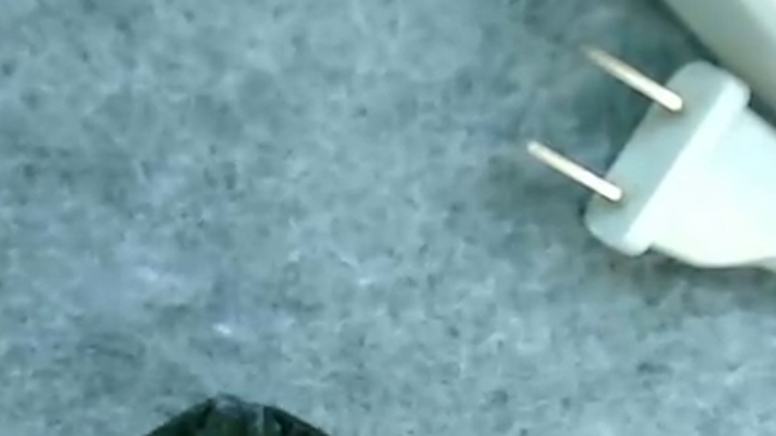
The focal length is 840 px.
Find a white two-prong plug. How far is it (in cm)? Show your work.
Location: (706, 187)
Edges: (696, 265), (740, 82)
Apparent size = sqrt((740 - 696)**2 + (265 - 82)**2) = 188 px
Real size ~ 2.3 cm
Depth = focal length * real size / apparent size = 840 * 2.3 / 188 = 10.3 cm
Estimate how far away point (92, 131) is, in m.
0.11
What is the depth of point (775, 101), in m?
0.10
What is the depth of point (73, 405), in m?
0.12
